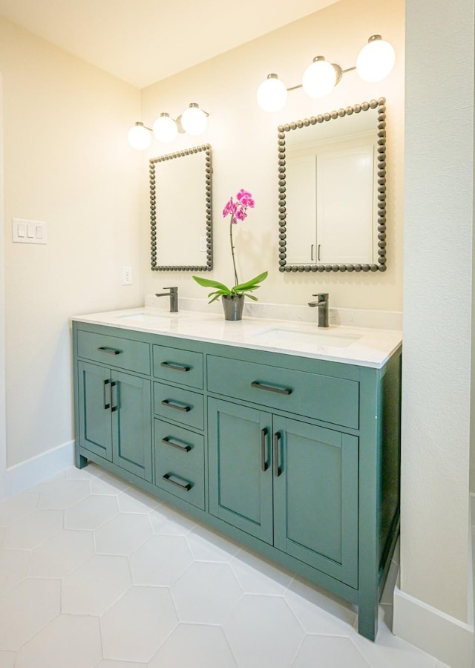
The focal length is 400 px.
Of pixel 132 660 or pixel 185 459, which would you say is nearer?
pixel 132 660

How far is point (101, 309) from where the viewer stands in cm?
244

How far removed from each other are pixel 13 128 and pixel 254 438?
186 centimetres

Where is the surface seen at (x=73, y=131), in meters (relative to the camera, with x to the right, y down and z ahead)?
(-0.91, -1.13, 2.20)

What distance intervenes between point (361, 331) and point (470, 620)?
1.02m

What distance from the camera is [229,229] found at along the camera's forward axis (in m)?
2.17

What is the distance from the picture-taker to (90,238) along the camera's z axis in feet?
7.66

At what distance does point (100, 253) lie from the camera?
7.88 ft

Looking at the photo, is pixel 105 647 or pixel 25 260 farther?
pixel 25 260

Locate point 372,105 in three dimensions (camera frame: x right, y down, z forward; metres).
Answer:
(0.56, -0.95, 1.65)

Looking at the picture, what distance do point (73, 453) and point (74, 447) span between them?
0.12 feet

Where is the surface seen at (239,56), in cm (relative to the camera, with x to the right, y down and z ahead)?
(1, -146, 207)

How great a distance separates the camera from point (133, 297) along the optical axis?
2.63 meters

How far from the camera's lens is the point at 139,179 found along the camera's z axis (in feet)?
8.51

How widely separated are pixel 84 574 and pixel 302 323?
54.3 inches

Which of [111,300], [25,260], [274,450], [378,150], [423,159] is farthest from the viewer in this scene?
[111,300]

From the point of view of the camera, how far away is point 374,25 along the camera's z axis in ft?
5.41

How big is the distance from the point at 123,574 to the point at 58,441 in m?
1.00

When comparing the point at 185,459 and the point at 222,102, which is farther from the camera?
the point at 222,102

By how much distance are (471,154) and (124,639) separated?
170 centimetres

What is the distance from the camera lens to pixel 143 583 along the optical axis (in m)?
1.43

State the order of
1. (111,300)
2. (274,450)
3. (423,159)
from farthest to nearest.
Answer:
(111,300) > (274,450) > (423,159)

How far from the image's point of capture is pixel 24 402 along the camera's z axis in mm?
2074
